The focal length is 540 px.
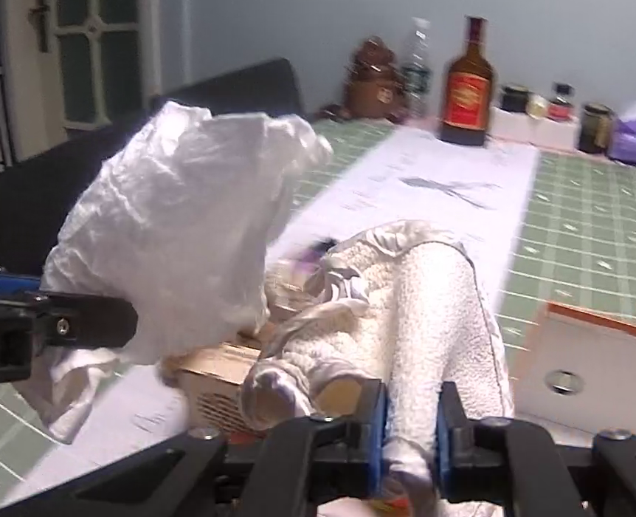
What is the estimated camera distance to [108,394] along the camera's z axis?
1.551 feet

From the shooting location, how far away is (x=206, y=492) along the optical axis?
0.256 ft

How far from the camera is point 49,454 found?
407 millimetres

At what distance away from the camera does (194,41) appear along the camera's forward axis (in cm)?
141.2

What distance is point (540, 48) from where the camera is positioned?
1.050 meters

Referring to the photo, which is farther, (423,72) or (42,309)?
(423,72)

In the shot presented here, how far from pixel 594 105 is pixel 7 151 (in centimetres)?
204.1

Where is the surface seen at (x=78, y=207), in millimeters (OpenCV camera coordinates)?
(-86, -18, 184)

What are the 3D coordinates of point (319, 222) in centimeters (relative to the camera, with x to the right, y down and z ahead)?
(0.1, -4.9, 75.8)

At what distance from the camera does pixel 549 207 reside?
805 mm

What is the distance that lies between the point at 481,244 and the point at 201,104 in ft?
1.772

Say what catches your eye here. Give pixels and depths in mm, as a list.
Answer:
- small cardboard box (218,380): 389 mm
- cream towel (420,312): 147 mm

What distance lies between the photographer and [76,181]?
0.700 metres

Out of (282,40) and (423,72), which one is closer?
(423,72)

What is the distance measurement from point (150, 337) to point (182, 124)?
0.079 metres

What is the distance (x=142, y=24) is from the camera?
145.0 centimetres

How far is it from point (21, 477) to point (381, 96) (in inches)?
39.90

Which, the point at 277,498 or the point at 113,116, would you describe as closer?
the point at 277,498
